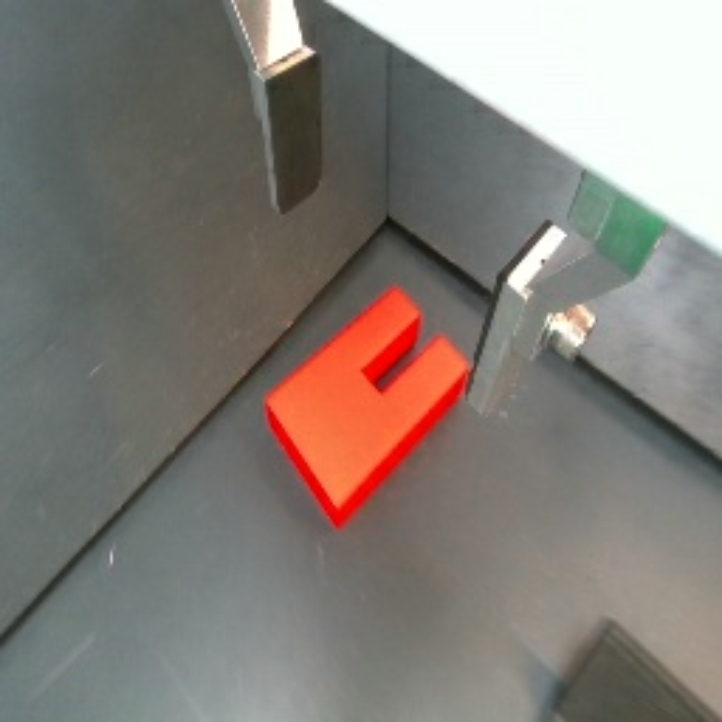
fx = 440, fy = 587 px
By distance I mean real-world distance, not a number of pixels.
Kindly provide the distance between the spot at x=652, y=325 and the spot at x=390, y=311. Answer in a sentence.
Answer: distance from the spot at x=652, y=325 to the spot at x=390, y=311 is roughly 6.2 in
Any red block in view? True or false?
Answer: True.
